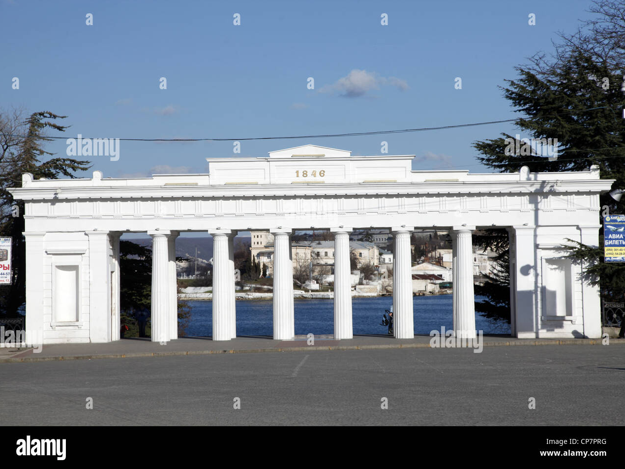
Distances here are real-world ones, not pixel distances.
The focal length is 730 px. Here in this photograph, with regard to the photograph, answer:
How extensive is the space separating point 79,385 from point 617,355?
16.1 meters

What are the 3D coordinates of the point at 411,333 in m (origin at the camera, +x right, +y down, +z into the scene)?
(4.34, 4.32, 32.13)

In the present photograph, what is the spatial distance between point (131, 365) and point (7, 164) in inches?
1132

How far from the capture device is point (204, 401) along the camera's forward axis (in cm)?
1381

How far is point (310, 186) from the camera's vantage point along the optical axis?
105ft

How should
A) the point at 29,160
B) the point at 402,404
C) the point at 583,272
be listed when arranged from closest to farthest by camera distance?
1. the point at 402,404
2. the point at 583,272
3. the point at 29,160

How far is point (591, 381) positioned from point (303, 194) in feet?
58.8

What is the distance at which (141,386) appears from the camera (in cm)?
1682

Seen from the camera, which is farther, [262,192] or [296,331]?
[296,331]

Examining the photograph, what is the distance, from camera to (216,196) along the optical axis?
32025 millimetres

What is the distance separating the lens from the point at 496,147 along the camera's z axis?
146 feet

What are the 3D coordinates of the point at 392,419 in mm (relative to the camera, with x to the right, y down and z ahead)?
(1251, 2886, 11470)

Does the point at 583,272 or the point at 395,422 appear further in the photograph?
the point at 583,272

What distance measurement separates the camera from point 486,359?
73.8 ft

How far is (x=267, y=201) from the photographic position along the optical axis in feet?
106

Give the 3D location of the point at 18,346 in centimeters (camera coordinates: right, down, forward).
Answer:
(-1203, 459, 3009)

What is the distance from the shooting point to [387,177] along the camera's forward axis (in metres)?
32.2

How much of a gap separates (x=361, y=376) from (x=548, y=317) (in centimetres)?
1597

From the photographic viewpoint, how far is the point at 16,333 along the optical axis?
1256 inches

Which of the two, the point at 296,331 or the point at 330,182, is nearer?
the point at 330,182

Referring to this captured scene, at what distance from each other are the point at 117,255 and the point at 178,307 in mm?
20118

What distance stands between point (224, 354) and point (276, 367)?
21.4 feet
